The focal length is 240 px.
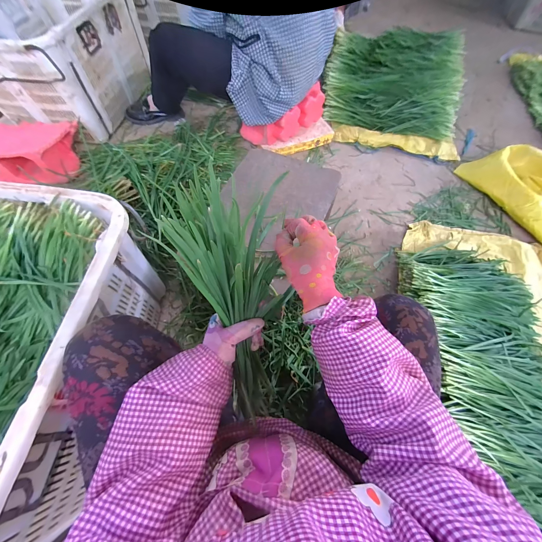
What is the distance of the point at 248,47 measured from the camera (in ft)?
2.35

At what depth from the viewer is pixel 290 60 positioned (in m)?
0.74

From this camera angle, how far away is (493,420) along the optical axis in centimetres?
52.0

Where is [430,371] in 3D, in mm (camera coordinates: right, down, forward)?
(228, 143, 342)

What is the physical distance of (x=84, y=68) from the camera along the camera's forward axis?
866 millimetres

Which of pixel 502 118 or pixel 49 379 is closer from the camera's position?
pixel 49 379

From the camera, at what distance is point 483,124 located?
1.18 meters

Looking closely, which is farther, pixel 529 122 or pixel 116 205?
pixel 529 122

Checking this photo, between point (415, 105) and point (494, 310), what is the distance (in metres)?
0.89

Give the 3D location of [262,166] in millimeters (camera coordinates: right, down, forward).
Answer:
(-24, -293, 675)

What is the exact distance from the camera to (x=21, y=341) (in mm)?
381

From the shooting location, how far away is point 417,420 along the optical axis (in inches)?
10.32

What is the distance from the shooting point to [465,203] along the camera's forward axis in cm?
93.0

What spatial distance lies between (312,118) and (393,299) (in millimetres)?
946

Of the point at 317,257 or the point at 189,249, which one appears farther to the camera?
the point at 317,257

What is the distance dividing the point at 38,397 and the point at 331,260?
1.392ft

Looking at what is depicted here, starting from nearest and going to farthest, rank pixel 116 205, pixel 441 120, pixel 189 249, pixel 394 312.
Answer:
pixel 189 249, pixel 394 312, pixel 116 205, pixel 441 120

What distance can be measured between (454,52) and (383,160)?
1.947 feet

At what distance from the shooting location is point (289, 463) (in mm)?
271

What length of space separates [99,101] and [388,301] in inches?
49.99

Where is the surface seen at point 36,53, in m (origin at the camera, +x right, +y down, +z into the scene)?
(-0.724, -0.671, 0.740)

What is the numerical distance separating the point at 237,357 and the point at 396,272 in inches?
26.35

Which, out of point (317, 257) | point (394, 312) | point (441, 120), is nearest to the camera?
point (317, 257)
